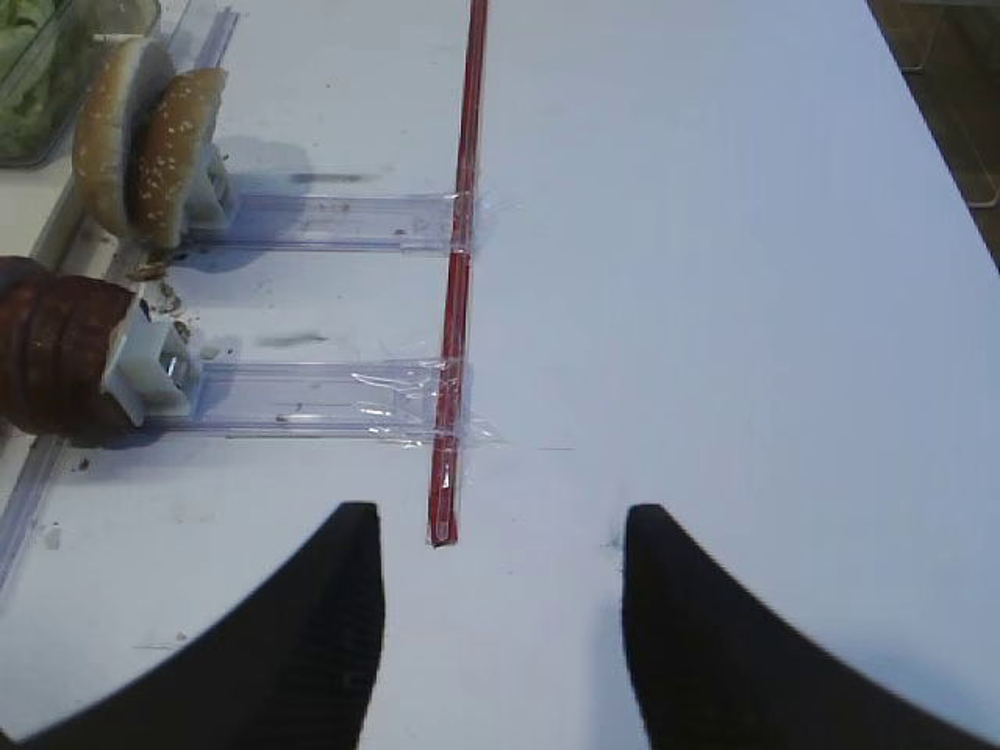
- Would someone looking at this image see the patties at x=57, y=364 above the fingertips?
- Yes.
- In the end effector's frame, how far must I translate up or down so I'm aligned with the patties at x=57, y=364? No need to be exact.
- Move the gripper 3 cm down.
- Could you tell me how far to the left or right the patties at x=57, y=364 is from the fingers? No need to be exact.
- Close to 16 cm to the left.
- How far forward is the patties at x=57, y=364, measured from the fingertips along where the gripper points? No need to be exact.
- 16 cm from the fingertips.
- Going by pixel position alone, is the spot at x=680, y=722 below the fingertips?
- Yes.
